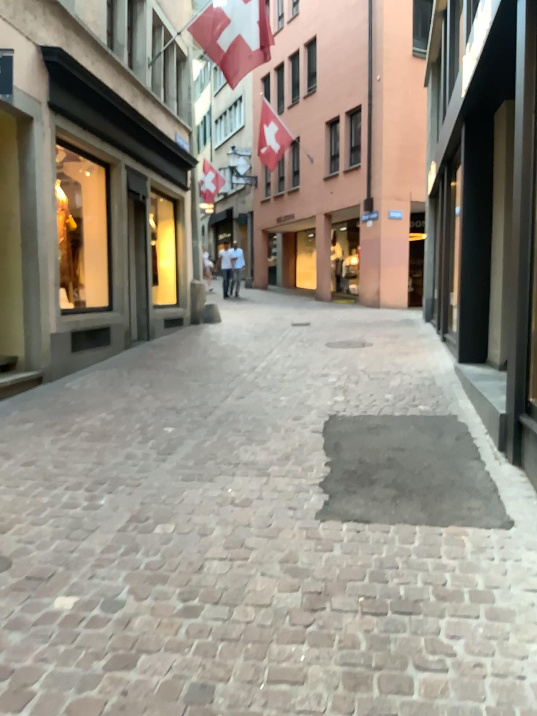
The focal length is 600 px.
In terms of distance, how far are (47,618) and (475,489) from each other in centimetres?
220

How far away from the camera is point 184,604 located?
7.43 feet

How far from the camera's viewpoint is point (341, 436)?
4.32 m

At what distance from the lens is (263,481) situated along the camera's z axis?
11.5 ft

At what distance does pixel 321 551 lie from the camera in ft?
8.68

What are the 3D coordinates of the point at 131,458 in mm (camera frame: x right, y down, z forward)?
(-887, 708, 3928)

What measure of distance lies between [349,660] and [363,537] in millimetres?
867

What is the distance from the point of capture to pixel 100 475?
363cm

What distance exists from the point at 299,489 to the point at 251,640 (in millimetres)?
1355

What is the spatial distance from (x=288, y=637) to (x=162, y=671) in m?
0.43

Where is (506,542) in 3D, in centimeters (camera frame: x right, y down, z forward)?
(105, 85, 266)

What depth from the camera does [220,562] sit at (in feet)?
8.46

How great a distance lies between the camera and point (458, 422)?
451 centimetres

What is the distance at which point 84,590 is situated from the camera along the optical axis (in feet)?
7.86

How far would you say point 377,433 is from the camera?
4363 millimetres

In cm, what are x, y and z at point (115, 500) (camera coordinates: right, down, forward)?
(-83, 81, 326)

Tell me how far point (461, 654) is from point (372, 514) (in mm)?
1078
